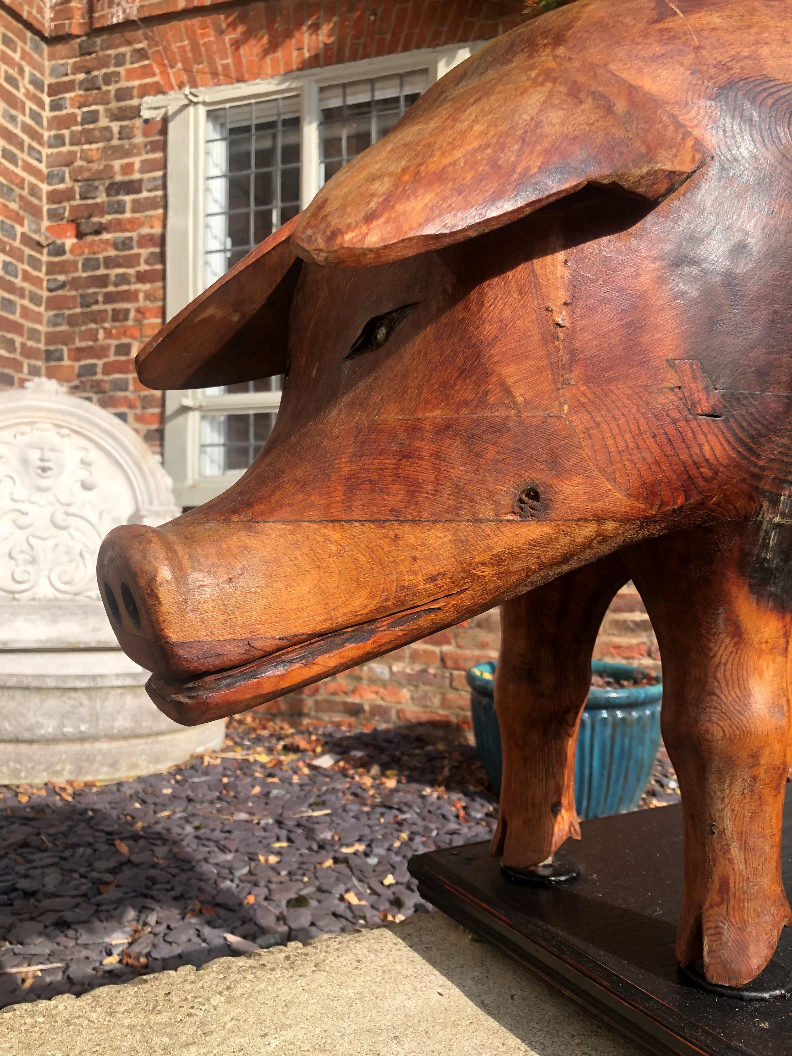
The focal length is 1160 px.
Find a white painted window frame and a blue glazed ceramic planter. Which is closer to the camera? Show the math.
White painted window frame: at (191, 222), depth ≈ 351.0 cm
Blue glazed ceramic planter: at (599, 738), depth ≈ 231.7 cm
Compare the depths: 231.7 < 351.0
Answer: blue glazed ceramic planter
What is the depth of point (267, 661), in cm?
102.5
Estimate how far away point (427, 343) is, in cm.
106.1
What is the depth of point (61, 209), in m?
3.70
